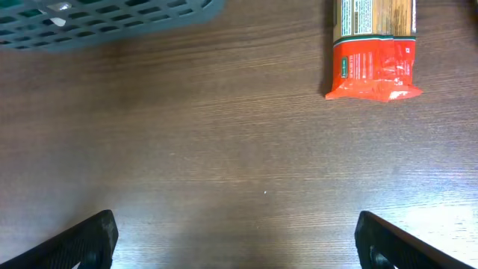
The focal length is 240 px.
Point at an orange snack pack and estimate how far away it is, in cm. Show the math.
Position in the image: (374, 28)
Edge pixels: (334, 50), (414, 50)
Span in pixels = 414 - 334 = 80 px
True span ≈ 8.5 cm
Depth = focal length × true span / span in pixels = 240 × 8.5 / 80 = 25.5 cm
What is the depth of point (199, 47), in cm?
34.4
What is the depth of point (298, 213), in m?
0.311
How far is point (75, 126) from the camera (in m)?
0.385
